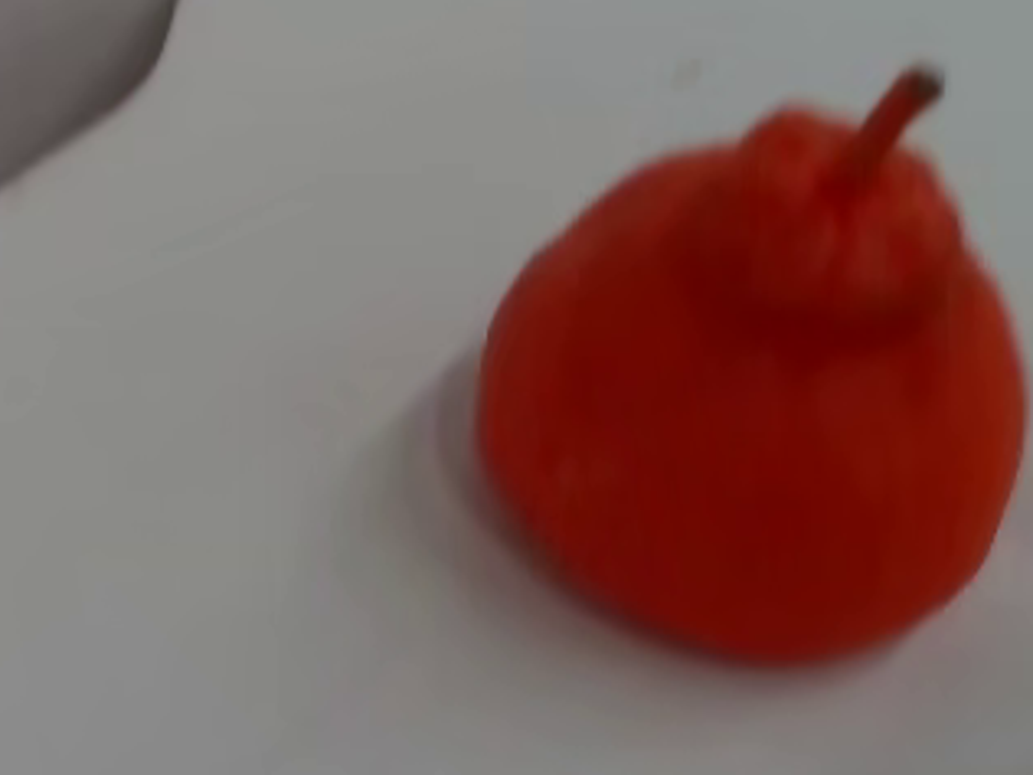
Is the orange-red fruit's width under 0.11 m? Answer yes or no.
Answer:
Yes.
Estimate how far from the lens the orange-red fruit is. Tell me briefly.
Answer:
Roughly 0.286 m from the viewpoint.
